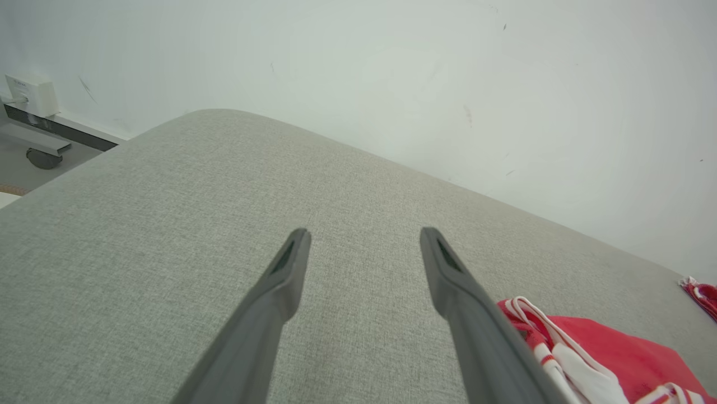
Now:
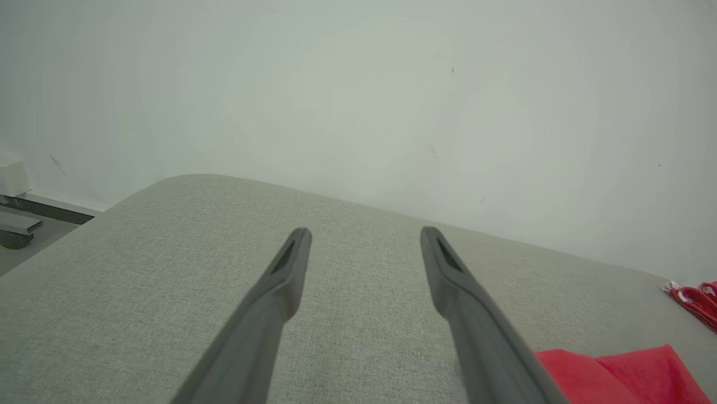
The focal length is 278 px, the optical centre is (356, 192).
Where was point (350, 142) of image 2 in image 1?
[379, 98]
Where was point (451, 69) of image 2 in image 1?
[499, 31]
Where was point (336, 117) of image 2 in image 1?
[369, 69]
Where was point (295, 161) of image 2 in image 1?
[320, 112]
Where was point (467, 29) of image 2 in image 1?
out of view
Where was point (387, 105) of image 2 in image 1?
[424, 62]
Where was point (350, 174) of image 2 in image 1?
[374, 132]
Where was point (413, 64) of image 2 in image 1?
[459, 19]
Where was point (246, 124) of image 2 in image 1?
[275, 67]
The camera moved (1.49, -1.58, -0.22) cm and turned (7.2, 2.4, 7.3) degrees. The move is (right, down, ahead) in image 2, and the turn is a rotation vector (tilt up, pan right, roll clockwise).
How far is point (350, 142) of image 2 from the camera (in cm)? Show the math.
In image 1: (379, 98)
Lens distortion: small
With the camera's turn undone = (379, 98) rotated by (-7.2, -2.4, -7.3) degrees = (357, 134)
Disparity in y = 134 − 142 = -8 px, too small to triangulate
Depth ≈ 56.1 cm
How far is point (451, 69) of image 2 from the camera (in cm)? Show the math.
In image 1: (499, 31)
Lens distortion: small
With the camera's turn undone = (499, 31) rotated by (-7.2, -2.4, -7.3) degrees = (459, 63)
Disparity in x = 459 − 451 = 8 px, too small to triangulate
Depth ≈ 50.5 cm
